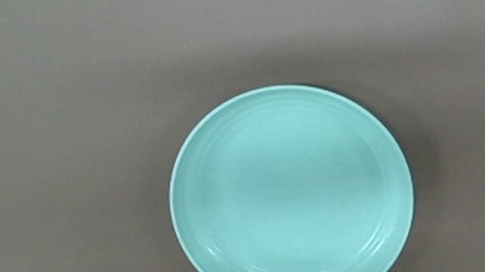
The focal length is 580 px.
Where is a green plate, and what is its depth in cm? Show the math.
Location: (292, 191)
Opposite edges: (170, 198), (411, 198)
Size in the image = 411 - 170 = 241 px
True size: about 19.5 cm
Depth = focal length * true size / size in the image = 580 * 19.5 / 241 = 46.9 cm
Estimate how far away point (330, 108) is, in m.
0.46
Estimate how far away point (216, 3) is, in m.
0.45
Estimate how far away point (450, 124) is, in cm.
47.2
